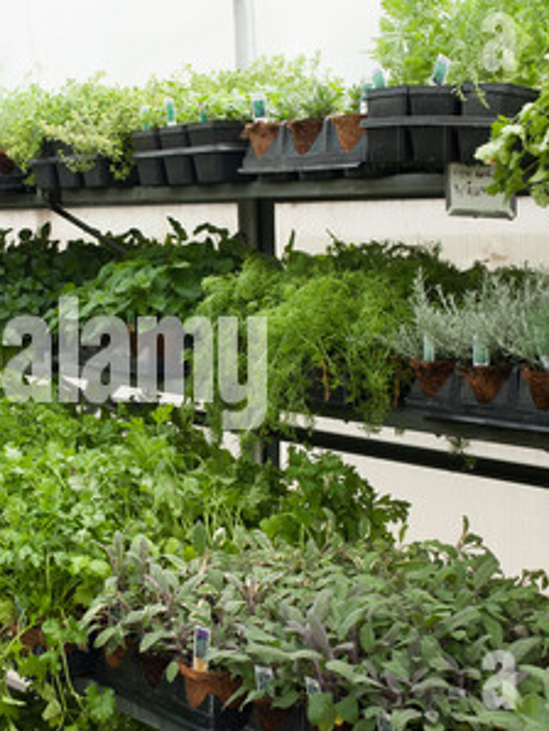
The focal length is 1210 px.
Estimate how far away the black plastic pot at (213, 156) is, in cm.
272.5
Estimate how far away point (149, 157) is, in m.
2.94
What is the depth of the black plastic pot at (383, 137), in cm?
220.9
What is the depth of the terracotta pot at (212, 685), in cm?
214.5
